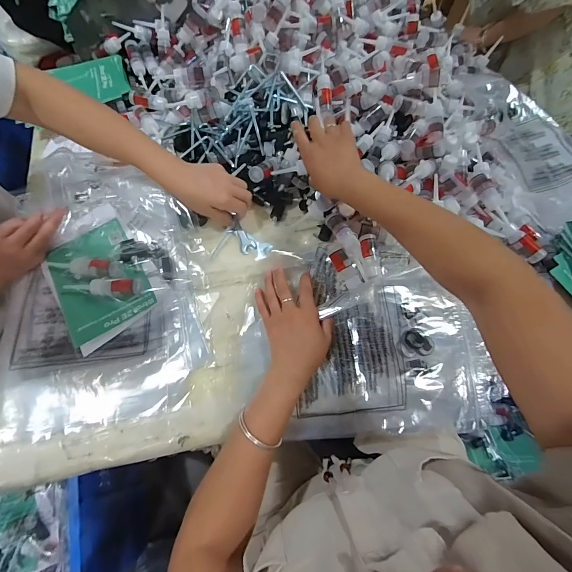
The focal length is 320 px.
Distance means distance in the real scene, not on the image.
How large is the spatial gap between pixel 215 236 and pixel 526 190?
1.740 feet

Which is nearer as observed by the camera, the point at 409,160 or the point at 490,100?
the point at 409,160

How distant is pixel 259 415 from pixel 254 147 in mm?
433

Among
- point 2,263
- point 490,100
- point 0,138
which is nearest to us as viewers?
point 2,263

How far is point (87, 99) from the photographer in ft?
1.406

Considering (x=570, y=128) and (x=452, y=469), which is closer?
(x=452, y=469)

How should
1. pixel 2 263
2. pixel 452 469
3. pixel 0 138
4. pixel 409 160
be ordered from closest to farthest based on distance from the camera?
pixel 452 469 < pixel 2 263 < pixel 409 160 < pixel 0 138

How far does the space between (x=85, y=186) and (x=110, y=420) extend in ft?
1.185

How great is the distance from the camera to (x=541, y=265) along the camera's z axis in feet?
1.711

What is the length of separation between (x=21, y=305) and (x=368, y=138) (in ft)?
2.025

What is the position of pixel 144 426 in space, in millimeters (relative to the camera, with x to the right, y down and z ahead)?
(-188, 185, 436)

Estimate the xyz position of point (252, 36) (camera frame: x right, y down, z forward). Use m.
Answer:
(-0.063, -0.471, 0.583)

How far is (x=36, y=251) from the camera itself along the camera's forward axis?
0.470m

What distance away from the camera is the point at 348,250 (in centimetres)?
48.6

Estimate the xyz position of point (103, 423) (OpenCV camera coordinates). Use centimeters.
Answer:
(-24.0, 17.9, 43.3)

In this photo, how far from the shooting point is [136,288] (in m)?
0.474

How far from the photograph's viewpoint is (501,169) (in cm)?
55.4

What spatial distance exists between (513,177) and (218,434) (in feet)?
2.042

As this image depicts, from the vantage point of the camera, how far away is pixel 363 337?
0.484 m

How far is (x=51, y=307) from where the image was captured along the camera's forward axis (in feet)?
1.565

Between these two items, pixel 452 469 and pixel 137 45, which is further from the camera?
pixel 137 45

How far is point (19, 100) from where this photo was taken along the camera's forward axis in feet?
1.334

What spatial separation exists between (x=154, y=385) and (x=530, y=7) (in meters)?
0.937
